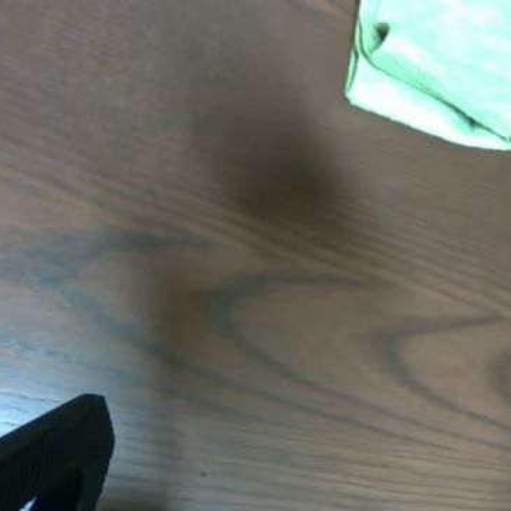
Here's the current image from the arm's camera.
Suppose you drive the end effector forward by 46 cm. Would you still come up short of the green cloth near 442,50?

nope

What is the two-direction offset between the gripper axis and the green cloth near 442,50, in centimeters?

Go 8.9 cm to the right and 6.0 cm up.

